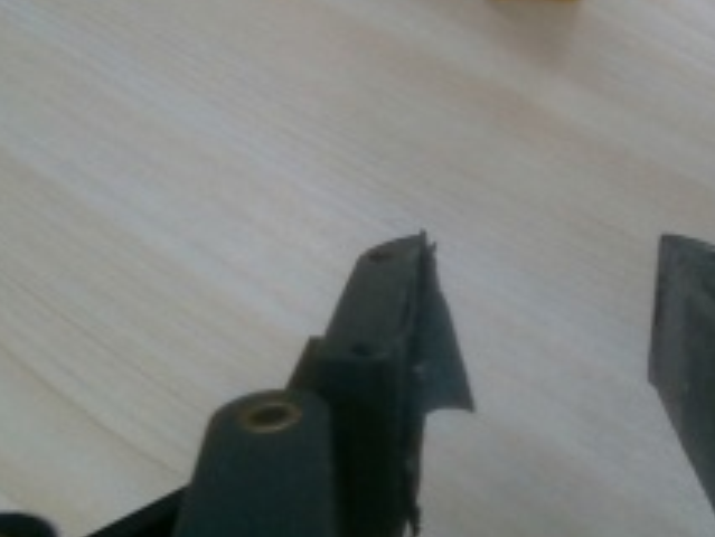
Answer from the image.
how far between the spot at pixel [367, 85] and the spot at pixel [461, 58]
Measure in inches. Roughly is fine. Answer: 1
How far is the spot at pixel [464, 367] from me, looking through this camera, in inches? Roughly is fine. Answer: 6
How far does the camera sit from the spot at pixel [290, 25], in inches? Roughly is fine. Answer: 8
